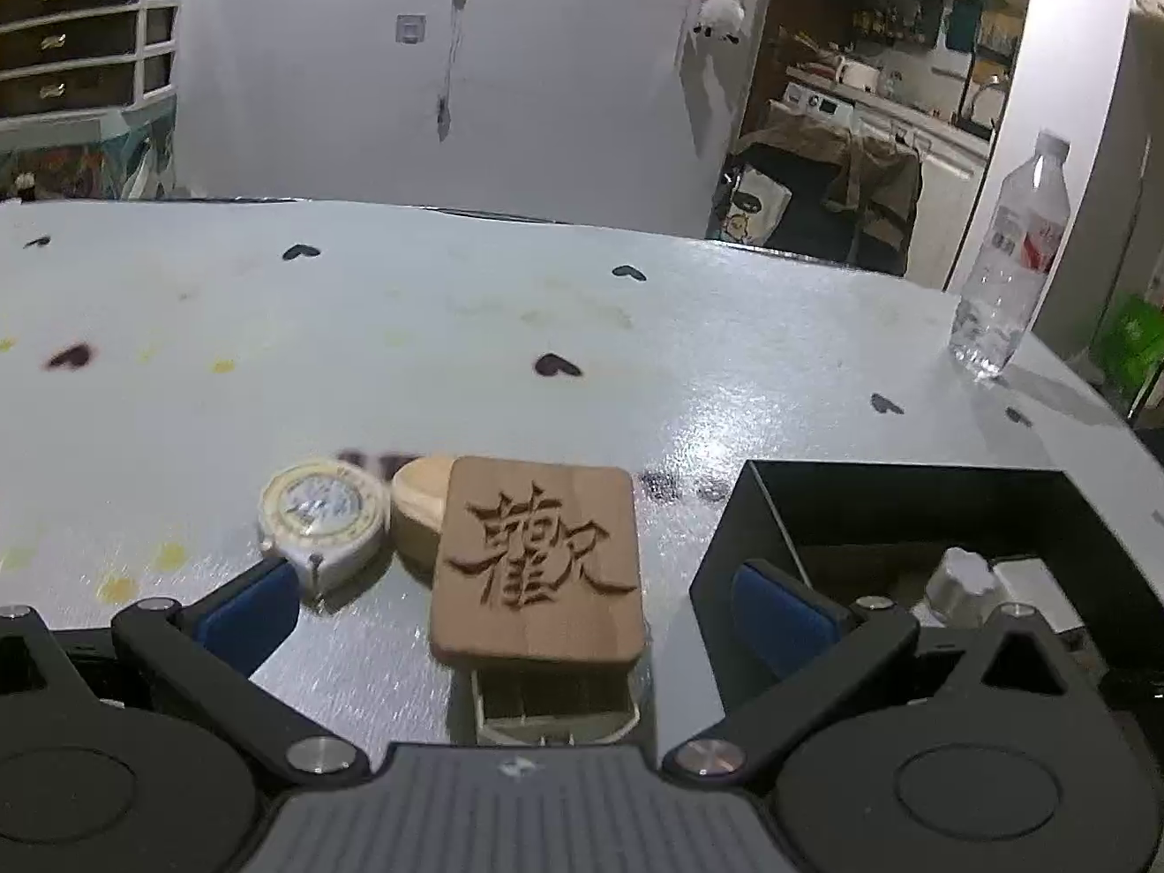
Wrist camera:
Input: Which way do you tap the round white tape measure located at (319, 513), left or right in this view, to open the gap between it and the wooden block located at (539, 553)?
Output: Left
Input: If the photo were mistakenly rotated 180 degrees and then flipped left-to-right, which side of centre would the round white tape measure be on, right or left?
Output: Left
